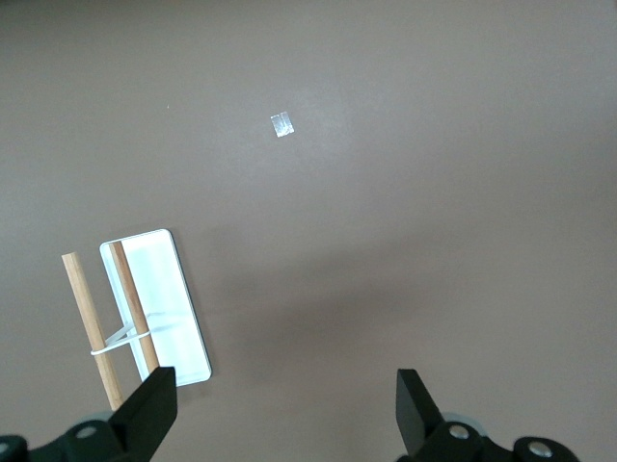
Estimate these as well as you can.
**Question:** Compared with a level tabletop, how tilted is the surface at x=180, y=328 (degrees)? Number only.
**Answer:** 2

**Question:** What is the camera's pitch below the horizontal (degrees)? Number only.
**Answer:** 83

